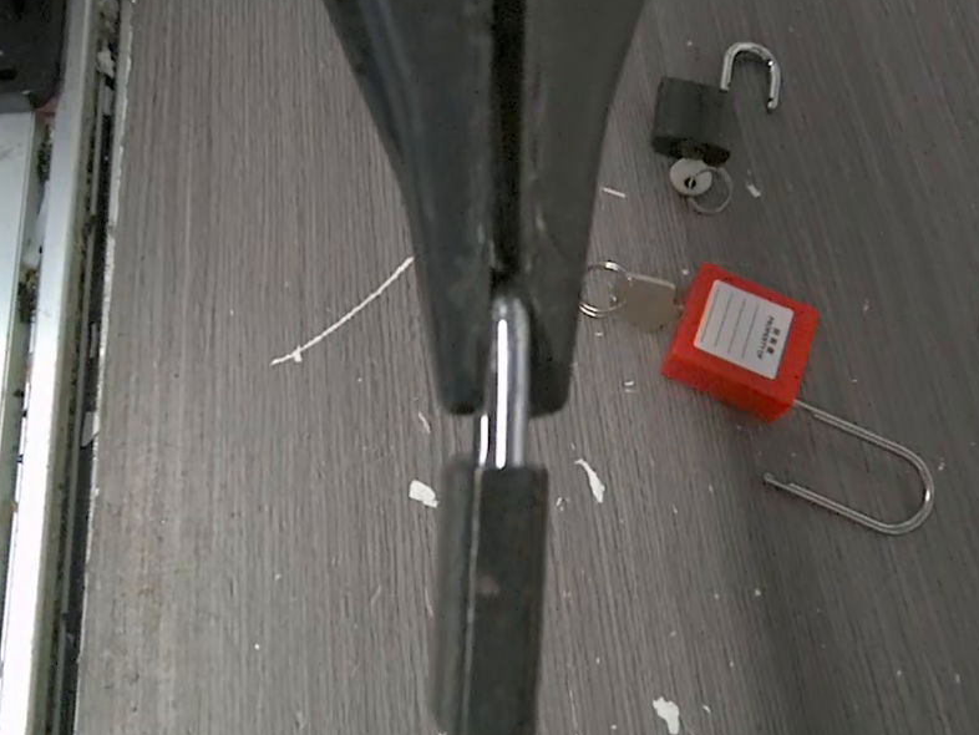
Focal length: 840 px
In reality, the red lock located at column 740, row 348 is 4.6 cm wide.
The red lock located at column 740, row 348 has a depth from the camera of 29.6 cm.
